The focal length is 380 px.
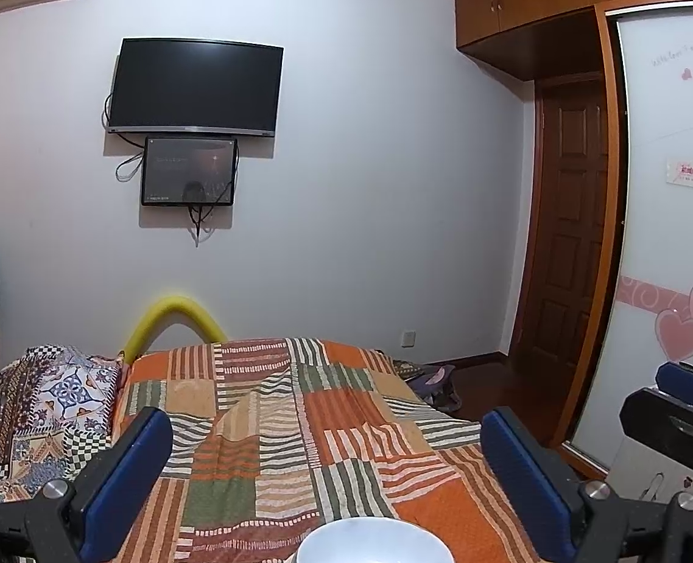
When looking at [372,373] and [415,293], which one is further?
[415,293]

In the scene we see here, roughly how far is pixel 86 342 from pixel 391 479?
151.1cm

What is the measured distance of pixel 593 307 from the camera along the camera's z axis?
1.27 m

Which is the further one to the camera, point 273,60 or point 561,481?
point 273,60

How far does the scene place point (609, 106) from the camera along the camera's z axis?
1.11 metres

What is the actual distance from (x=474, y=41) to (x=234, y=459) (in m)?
2.28

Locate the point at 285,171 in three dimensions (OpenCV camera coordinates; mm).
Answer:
(-272, -502, 1643)

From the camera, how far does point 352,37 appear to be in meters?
1.63

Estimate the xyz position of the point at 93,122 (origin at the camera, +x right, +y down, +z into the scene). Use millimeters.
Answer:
(-1054, -698, 1213)

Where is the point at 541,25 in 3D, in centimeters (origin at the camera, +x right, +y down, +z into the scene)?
(97.7, -128.1, 134.8)

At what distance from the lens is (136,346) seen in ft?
4.78

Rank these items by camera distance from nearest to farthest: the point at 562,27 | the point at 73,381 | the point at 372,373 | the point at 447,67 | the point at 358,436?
the point at 358,436 → the point at 73,381 → the point at 372,373 → the point at 562,27 → the point at 447,67

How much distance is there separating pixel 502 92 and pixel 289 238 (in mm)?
1753

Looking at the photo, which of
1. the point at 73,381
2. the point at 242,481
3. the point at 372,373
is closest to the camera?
the point at 242,481

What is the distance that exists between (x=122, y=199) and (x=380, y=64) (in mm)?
1427

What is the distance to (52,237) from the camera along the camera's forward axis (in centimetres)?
122.4

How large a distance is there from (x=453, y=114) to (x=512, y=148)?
562mm

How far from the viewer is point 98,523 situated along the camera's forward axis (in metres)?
0.06

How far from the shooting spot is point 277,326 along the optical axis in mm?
1778

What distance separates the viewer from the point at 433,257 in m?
2.12

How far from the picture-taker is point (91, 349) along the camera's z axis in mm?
1387

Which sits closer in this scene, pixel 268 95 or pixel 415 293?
pixel 268 95

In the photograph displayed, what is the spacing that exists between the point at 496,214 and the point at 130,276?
2.12 m
